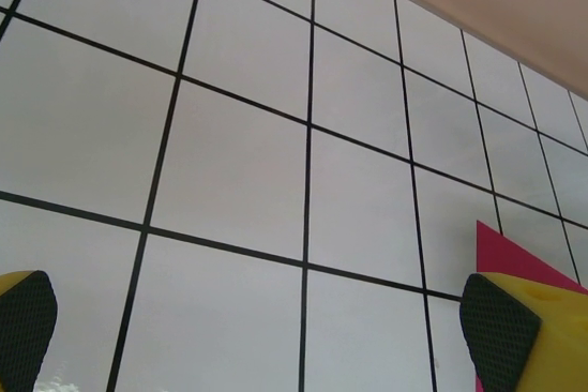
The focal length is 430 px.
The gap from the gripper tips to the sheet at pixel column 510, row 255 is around 32.1 cm.
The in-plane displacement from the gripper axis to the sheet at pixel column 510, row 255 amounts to 20.3 cm right and 16.0 cm down.
